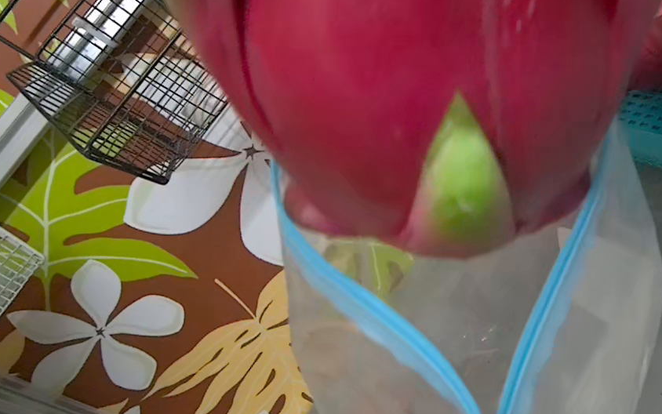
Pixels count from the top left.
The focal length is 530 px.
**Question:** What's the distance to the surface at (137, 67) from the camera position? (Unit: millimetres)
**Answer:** 582 millimetres

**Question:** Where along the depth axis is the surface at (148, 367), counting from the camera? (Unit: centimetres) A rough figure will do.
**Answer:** 68 centimetres

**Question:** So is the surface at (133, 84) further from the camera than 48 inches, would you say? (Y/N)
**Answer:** N

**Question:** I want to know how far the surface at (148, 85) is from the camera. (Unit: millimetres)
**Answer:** 584 millimetres

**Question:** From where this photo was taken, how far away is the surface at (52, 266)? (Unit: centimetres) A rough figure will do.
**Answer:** 63 centimetres

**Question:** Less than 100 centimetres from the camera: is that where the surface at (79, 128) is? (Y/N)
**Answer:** Y

